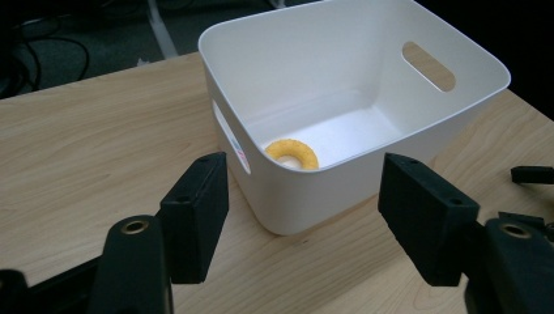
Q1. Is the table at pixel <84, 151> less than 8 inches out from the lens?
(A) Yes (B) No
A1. B

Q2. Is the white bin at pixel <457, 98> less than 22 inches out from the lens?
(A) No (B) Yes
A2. B

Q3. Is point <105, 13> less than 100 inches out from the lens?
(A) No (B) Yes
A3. B

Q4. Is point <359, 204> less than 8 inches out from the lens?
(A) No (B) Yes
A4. A

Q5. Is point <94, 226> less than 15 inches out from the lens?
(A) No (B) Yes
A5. B

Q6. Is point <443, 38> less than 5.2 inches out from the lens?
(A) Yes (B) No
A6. B

